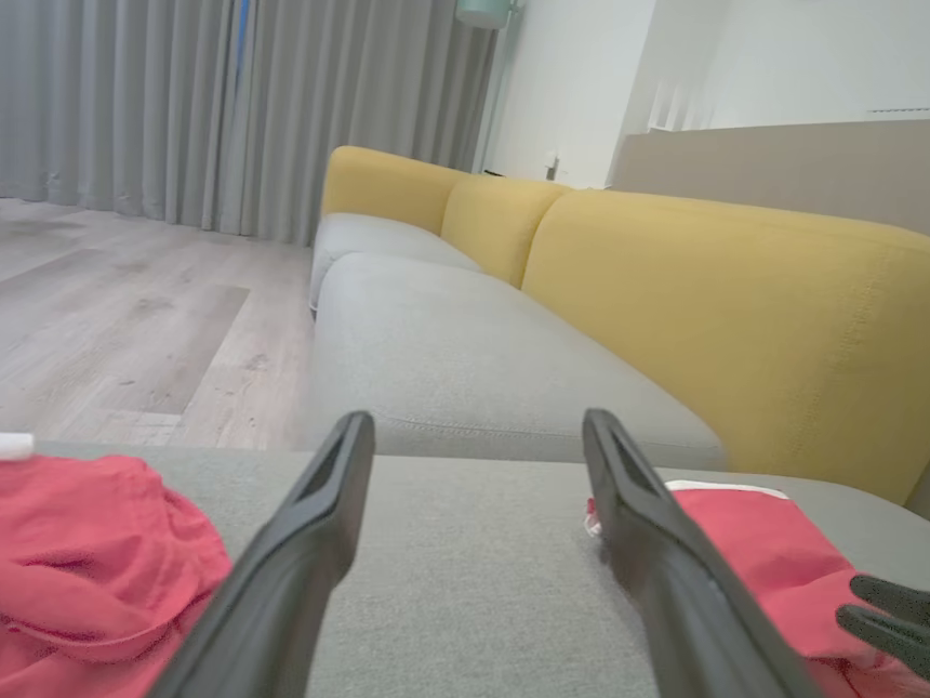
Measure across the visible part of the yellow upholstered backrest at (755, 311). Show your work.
True size: about 41.1 cm
Endpoints: (728, 452), (775, 210)
Apparent size = sqrt((775 - 728)^2 + (452 - 210)^2) = 247 px
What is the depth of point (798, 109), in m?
1.454
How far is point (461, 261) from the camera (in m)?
1.848
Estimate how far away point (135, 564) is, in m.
0.205
